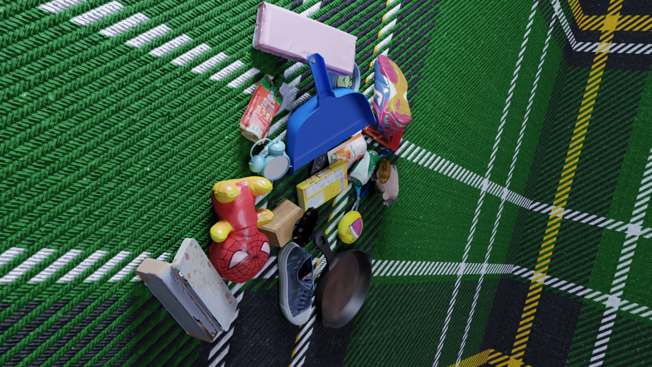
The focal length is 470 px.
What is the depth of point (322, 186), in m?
1.129
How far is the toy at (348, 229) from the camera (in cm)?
128.3
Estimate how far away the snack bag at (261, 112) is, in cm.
95.5
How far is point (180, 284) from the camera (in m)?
0.833
